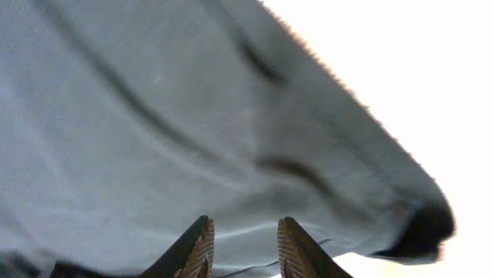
Operator: Approach-axis distance from fingertips to the fabric located at 179,120, please.
a: 5.2 inches
b: 2.4 inches
Robot: b
Operator: What left-right and up-down translation of the end effector aligns it with the fabric located at 179,120, leaving depth alone?
a: 1.5 inches left and 0.8 inches up
b: 1.5 inches left and 0.8 inches down
c: 1.5 inches right and 0.8 inches up
d: 1.5 inches right and 0.8 inches down
Robot: a
